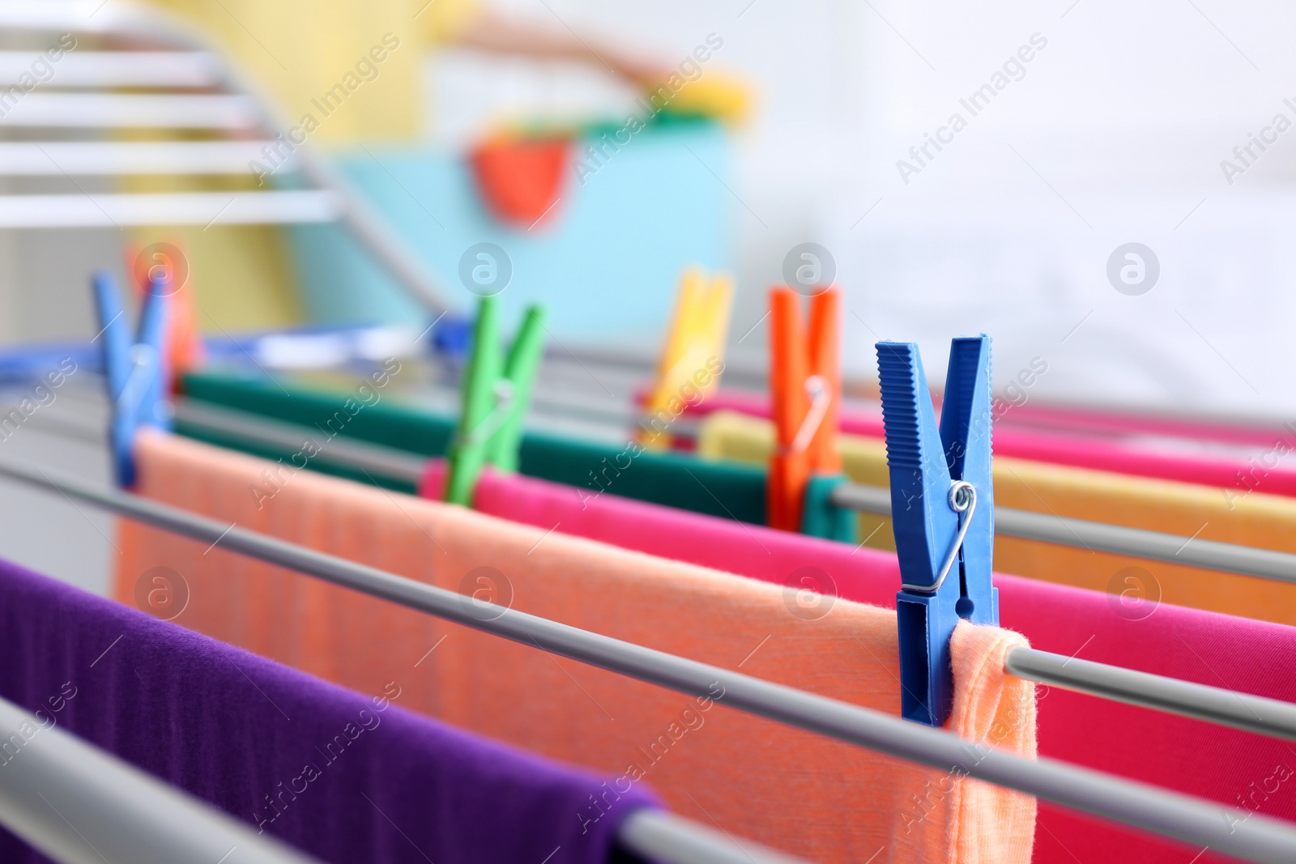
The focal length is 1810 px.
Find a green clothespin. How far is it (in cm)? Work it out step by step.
Position in the image: (492, 401)
Edges: (464, 504), (526, 310)
Size in the image = sqrt((526 - 464)**2 + (504 - 310)**2) = 204 px
Real size ~ 6.4 cm
Distance = focal length * real size / size in the image = 1810 * 6.4 / 204 = 56.8 cm
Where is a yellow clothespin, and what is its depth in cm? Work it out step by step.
Position in the image: (688, 352)
Edges: (654, 449), (718, 274)
Size in the image = sqrt((718 - 654)**2 + (449 - 274)**2) = 186 px
Real size ~ 6.7 cm
Distance = focal length * real size / size in the image = 1810 * 6.7 / 186 = 65.2 cm
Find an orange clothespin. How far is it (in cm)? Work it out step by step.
Position in the image: (803, 399)
Edges: (792, 529), (813, 295)
Size in the image = sqrt((813 - 792)**2 + (529 - 295)**2) = 235 px
Real size ~ 7.0 cm
Distance = focal length * real size / size in the image = 1810 * 7.0 / 235 = 53.9 cm
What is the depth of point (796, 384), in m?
0.540
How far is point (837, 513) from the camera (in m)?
0.531
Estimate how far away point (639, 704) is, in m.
0.483
